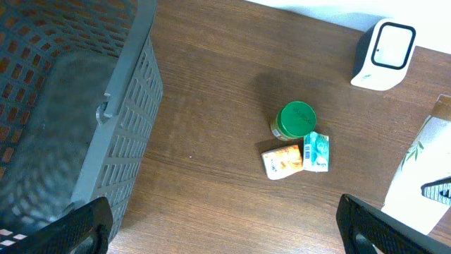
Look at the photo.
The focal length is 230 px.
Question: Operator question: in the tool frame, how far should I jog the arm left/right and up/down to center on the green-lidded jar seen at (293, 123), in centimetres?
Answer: 12.3cm right, 10.6cm down

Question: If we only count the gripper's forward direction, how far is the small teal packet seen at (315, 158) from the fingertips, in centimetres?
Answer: 31.1cm

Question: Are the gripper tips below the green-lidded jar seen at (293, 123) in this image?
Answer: yes

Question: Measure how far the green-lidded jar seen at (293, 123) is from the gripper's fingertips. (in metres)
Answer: 0.350m

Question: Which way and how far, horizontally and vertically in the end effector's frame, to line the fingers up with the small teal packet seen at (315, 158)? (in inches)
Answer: 7.0in right, 7.2in down

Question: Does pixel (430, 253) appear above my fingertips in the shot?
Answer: no

